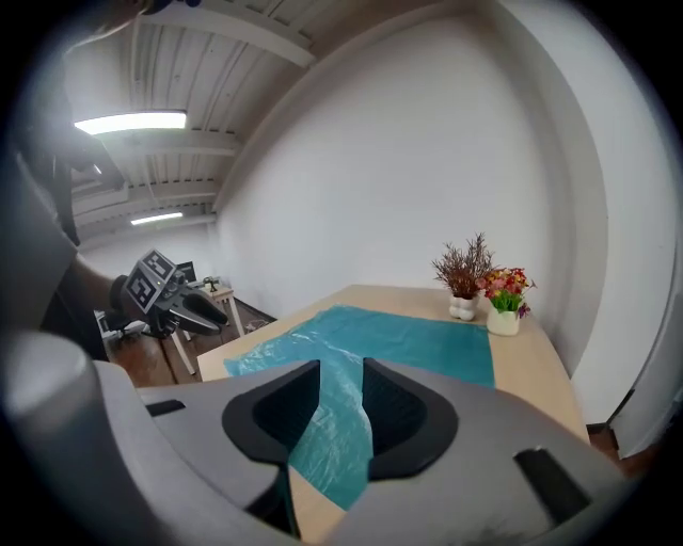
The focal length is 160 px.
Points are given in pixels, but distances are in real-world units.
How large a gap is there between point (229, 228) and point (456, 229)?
368.0cm

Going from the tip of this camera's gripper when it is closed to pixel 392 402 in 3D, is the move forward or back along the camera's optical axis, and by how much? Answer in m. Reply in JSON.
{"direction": "back", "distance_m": 0.038}

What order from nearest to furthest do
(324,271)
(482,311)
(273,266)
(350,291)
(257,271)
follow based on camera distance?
1. (482,311)
2. (350,291)
3. (324,271)
4. (273,266)
5. (257,271)

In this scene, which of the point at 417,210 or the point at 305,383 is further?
the point at 417,210

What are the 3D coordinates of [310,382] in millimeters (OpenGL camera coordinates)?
(-20, -65, -86)

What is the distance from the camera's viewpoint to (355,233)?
43.98 inches

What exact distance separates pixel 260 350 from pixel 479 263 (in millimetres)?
780

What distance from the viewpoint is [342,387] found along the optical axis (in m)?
0.322

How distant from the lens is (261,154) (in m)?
1.623

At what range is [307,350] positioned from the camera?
48.0 cm

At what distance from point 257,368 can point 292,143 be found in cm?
180.8

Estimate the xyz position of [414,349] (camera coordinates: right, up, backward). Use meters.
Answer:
(0.201, -0.210, -0.411)

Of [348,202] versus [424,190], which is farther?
[348,202]

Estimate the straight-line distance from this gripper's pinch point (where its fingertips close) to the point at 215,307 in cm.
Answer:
32.2

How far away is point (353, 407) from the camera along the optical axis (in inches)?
10.42

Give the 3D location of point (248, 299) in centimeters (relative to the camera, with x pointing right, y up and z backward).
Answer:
(-196.3, -49.4, -300.7)

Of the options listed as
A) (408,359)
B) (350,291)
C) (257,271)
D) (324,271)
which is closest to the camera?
(408,359)

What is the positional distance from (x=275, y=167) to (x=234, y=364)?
1.880 meters

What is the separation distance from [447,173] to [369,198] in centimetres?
48.9

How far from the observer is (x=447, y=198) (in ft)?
2.331

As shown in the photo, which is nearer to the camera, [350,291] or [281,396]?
[281,396]

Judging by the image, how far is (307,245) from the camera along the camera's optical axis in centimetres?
147.2

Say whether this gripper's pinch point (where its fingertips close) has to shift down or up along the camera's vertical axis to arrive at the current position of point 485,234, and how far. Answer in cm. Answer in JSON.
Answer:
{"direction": "up", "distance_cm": 25.9}

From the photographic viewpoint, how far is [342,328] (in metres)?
0.590

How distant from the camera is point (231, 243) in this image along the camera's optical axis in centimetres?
296.5

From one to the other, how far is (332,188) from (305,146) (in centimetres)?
54.5

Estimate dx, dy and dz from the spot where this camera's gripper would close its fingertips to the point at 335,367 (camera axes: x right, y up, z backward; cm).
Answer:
(-1.4, -19.2, -28.5)
